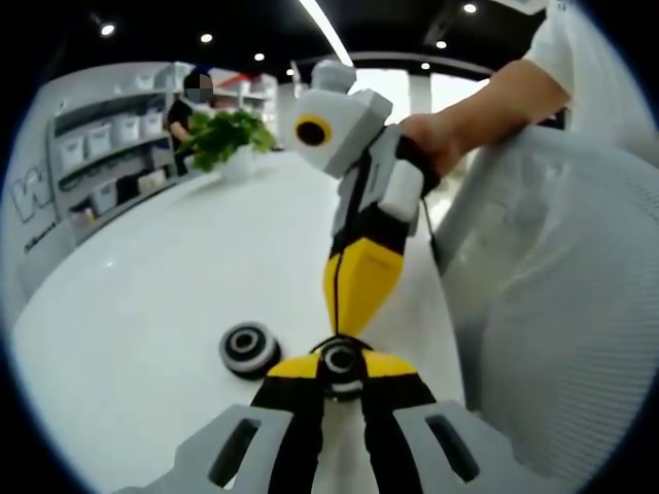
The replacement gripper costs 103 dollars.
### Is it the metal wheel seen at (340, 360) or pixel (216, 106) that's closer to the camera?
metal wheel seen at (340, 360)

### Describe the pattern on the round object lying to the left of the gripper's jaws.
It has concentric dark and light rings.

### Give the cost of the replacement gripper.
The replacement gripper costs 103 dollars.

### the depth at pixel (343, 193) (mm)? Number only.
171

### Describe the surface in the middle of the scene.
It is a smooth, white tabletop.

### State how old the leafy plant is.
Can't tell from the photo.

